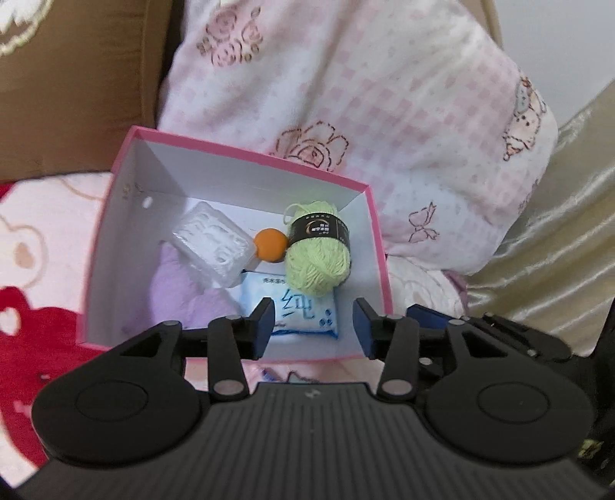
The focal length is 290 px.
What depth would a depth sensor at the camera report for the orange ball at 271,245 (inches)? The depth is 13.6 inches.
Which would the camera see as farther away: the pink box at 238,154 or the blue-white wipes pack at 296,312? The blue-white wipes pack is further.
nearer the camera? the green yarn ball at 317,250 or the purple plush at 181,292 That would be the purple plush.
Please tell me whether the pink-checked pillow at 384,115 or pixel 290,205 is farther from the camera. Pixel 290,205 is the more distant one.
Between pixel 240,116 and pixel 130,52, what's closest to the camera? Pixel 130,52 is closer to the camera.
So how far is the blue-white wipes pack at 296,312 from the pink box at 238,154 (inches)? Somewhere around 7.5 inches.
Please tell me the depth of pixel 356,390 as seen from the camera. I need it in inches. About 2.4 inches from the camera.
